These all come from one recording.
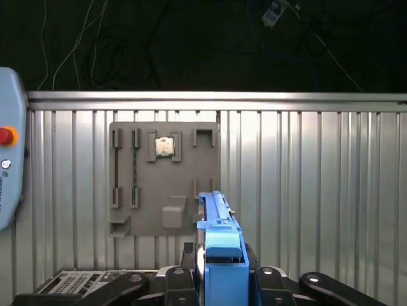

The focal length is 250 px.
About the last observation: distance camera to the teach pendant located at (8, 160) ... 17.4 in
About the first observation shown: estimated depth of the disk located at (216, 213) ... 6.7 in
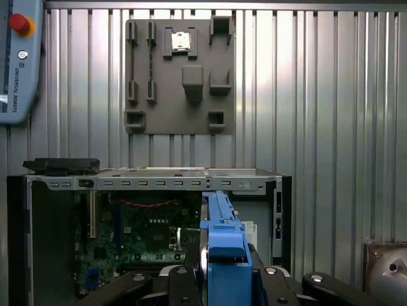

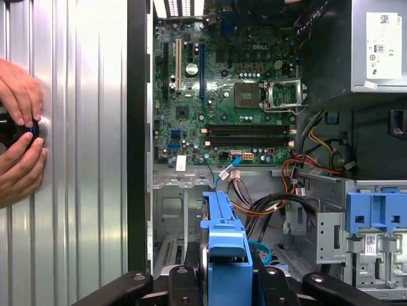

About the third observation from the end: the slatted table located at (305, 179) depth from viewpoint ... 19.1 in
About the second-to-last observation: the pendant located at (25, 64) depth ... 17.4 in
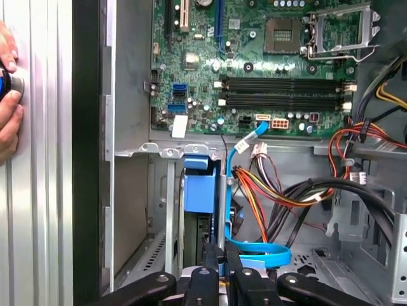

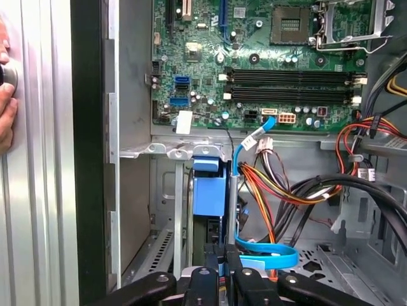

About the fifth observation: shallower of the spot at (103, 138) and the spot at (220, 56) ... The spot at (103, 138)
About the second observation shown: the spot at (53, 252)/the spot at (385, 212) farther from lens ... The spot at (385, 212)
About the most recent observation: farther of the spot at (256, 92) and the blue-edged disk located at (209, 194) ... The spot at (256, 92)
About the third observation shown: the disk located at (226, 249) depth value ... 4.6 in
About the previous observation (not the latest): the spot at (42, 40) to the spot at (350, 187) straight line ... 16.5 in
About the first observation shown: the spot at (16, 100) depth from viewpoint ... 17.4 in
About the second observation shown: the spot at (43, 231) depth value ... 14.0 in
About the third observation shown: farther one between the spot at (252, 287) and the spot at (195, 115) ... The spot at (195, 115)
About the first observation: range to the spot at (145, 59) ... 50.7 in
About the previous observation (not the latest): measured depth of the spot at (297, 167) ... 12.4 in
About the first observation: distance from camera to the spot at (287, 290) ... 3.6 in
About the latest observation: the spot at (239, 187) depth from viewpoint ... 12.2 in
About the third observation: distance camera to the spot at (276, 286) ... 3.8 in
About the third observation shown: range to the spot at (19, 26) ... 16.8 in
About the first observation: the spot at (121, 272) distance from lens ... 18.3 in
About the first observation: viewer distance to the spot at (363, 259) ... 19.3 in
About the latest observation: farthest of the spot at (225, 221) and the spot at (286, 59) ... The spot at (286, 59)
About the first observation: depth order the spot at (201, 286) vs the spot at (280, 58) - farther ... The spot at (280, 58)
